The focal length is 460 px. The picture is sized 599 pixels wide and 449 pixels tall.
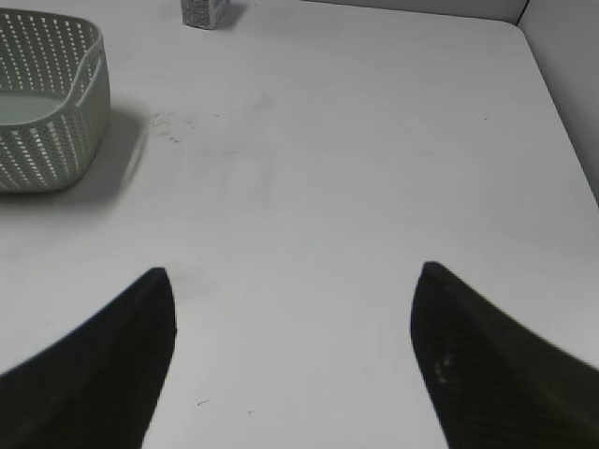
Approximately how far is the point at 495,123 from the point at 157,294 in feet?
1.518

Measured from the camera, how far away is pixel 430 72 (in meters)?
0.542

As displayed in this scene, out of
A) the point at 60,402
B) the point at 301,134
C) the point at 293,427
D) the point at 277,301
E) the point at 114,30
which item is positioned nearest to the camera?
the point at 60,402

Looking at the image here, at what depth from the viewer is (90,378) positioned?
0.243ft

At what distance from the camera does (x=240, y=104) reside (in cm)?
48.3

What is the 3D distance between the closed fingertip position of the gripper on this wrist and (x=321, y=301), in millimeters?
227

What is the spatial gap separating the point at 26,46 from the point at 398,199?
36.7 centimetres

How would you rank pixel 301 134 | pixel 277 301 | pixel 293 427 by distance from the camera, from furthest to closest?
1. pixel 301 134
2. pixel 277 301
3. pixel 293 427

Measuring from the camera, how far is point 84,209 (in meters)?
0.384

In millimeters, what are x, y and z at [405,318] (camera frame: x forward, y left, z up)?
(339, -77, -82)

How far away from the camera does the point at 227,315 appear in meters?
0.332

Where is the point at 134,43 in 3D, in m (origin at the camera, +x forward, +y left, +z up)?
(0.543, 0.196, 0.193)

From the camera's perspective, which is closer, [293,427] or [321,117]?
[293,427]

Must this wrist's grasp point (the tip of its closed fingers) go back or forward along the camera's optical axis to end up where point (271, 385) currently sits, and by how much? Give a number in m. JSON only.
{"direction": "forward", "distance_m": 0.181}

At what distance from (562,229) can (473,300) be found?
35.9 centimetres

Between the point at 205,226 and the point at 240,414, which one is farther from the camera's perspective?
the point at 205,226

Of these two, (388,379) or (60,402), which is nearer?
(60,402)

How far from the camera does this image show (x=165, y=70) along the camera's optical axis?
0.513 metres

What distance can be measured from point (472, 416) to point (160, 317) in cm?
7.0

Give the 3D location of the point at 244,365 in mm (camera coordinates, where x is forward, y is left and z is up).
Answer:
(310, 38, -106)

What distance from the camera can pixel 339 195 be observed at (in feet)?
1.352

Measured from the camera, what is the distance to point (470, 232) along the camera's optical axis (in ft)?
1.291

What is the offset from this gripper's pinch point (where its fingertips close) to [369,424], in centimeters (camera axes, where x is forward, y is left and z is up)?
(17.0, -4.4, -11.1)

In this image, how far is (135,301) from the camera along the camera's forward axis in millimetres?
97

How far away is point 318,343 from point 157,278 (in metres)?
0.232

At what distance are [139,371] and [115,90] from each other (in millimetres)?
451

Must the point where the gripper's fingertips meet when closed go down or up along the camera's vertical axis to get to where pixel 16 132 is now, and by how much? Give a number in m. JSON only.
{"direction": "up", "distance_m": 0.077}
